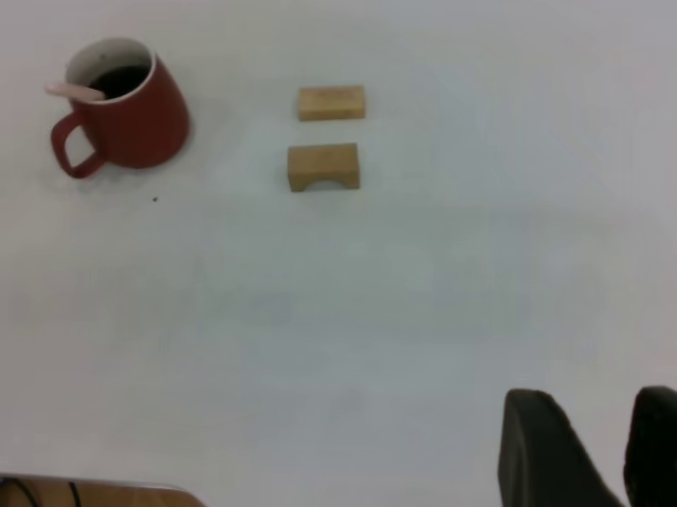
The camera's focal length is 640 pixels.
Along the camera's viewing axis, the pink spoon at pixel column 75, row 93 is 52.9 cm out.
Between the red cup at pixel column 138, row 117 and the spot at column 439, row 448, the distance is 36.5 cm.
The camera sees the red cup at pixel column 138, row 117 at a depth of 55.3 cm.
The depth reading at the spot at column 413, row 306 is 51.9 cm.
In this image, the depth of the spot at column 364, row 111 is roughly 62.0 cm.
